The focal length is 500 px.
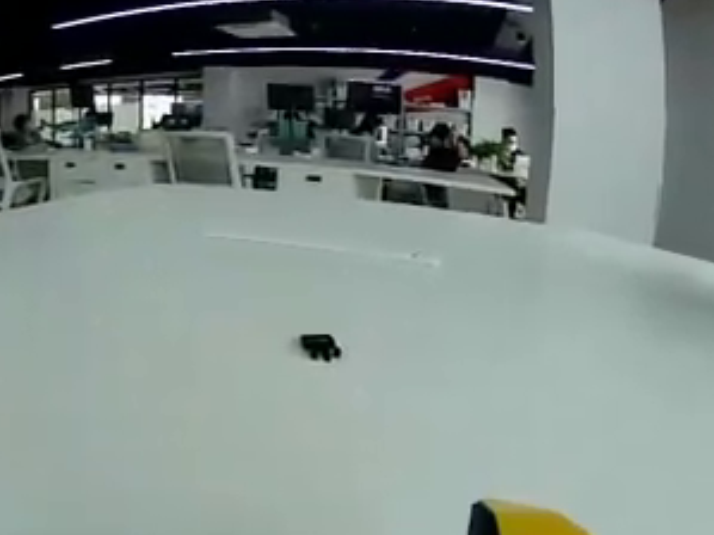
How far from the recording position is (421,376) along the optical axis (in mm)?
305

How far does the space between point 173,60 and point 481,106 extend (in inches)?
136.76

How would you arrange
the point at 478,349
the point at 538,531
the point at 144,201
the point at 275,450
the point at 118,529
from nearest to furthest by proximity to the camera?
the point at 538,531
the point at 118,529
the point at 275,450
the point at 478,349
the point at 144,201

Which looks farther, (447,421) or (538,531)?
(447,421)

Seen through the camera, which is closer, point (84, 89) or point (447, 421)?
point (447, 421)

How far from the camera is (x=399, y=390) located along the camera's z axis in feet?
0.925

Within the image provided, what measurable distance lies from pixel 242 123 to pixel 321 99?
0.930 metres

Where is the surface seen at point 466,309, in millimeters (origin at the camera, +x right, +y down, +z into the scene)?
(102, 36, 454)

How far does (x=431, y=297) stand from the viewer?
1.563ft

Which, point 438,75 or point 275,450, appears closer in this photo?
point 275,450

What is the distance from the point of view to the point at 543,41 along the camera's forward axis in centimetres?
319.2

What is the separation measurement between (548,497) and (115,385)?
0.223 metres

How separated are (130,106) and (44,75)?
1.195 metres

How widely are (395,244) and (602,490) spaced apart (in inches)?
21.04

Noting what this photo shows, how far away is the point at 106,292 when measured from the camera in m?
0.380

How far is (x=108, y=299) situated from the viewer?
1.199 ft

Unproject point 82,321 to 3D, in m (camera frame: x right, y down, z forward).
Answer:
(-0.192, 0.038, 0.316)

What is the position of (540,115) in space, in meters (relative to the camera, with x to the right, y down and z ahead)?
(1.381, -1.058, 3.359)

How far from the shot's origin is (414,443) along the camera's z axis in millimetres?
231

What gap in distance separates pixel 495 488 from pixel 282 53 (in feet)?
19.234

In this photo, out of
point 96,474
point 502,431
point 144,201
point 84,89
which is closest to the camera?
point 96,474

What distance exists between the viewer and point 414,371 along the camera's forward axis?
12.25 inches

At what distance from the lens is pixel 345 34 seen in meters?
5.354
